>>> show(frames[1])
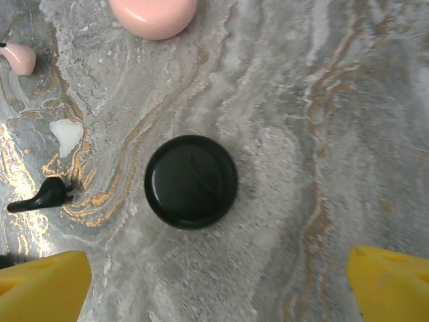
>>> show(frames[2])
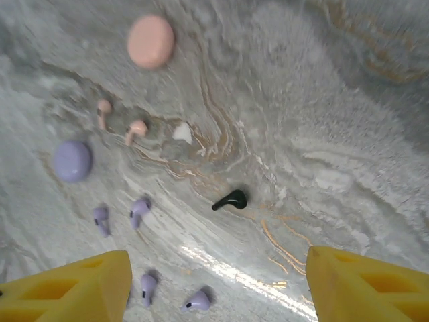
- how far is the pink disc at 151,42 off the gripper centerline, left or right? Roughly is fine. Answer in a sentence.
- It comes to 59 millimeters to the left.
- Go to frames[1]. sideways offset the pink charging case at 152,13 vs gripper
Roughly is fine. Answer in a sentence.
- That's 34 millimeters to the left.
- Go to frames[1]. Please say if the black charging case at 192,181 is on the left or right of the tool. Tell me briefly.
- My answer: left.
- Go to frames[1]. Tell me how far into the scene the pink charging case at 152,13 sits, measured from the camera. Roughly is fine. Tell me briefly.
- Looks like 138 millimeters.
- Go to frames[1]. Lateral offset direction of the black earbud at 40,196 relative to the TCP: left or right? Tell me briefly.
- Left for the black earbud at 40,196.
